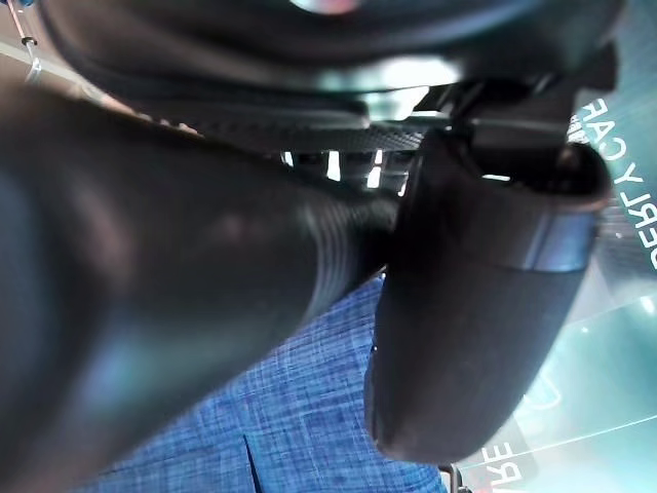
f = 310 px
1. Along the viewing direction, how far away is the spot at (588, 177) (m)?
0.050 metres.
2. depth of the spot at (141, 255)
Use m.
Close to 0.031 metres.
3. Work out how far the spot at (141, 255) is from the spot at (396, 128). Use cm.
Somewhere around 6.4 centimetres.
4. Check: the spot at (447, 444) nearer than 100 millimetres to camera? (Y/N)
Y.
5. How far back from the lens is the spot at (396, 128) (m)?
The spot at (396, 128) sits about 0.076 metres away.
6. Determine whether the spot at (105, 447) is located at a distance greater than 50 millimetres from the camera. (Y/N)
N.
